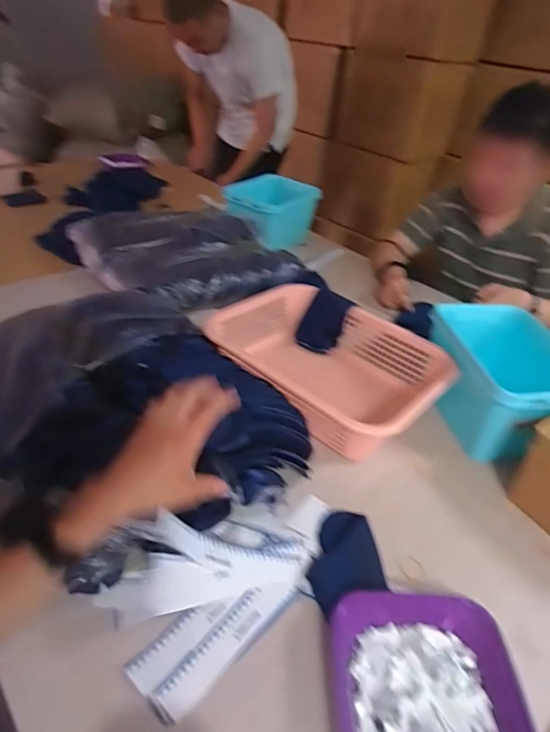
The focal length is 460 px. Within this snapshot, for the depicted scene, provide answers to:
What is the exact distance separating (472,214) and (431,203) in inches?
4.78

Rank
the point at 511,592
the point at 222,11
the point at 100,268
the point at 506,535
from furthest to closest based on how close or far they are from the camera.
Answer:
the point at 222,11
the point at 100,268
the point at 506,535
the point at 511,592

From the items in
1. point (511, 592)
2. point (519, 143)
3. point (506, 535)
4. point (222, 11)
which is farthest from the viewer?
point (222, 11)

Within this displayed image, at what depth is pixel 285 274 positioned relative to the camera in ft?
3.685

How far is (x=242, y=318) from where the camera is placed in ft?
2.944

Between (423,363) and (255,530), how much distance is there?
450mm

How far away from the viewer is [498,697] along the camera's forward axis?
1.530 ft

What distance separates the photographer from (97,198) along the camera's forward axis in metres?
1.623

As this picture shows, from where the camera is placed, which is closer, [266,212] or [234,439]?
[234,439]

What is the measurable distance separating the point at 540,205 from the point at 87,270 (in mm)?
1190

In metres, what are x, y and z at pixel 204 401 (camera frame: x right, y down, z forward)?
(-0.074, 0.037, 0.486)

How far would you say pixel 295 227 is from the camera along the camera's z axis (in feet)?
4.479

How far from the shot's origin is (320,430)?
2.340ft

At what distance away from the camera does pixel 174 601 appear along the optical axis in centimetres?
52.7

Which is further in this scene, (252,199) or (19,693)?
(252,199)

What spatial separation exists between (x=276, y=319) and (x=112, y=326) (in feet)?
1.090

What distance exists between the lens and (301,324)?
98.7cm

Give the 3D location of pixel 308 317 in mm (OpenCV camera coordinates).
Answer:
(72, -104, 988)

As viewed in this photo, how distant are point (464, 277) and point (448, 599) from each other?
3.617ft

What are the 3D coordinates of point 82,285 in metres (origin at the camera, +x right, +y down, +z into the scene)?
(-0.447, -0.187, 1.073)

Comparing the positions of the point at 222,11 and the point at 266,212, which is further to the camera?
the point at 222,11

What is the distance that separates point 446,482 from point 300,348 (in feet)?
1.314

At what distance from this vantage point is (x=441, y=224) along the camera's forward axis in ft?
4.544
